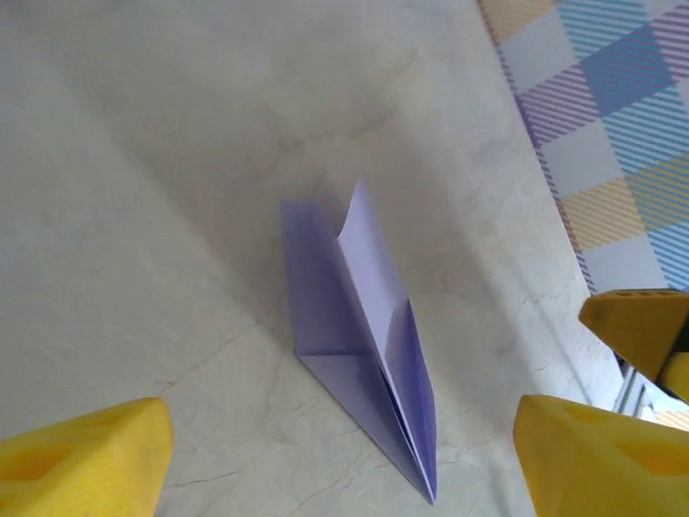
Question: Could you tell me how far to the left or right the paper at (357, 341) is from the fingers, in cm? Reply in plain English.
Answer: The lateral offset of the paper at (357, 341) from the gripper fingertips is 1.1 cm to the right.

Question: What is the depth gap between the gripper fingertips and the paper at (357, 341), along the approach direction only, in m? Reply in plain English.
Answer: The forward distance from the fingertips along the tool axis to the paper at (357, 341) is 0.140 m.

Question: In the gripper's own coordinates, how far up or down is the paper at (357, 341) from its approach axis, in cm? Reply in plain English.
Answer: In the gripper's frame, the vertical correction needed to align with the paper at (357, 341) is 8.4 cm down.

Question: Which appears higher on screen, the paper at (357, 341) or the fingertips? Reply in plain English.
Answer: The paper at (357, 341) is higher in the picture.

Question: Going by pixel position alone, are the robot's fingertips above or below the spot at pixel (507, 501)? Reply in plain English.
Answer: In the picture, the robot's fingertips are above the spot at pixel (507, 501).

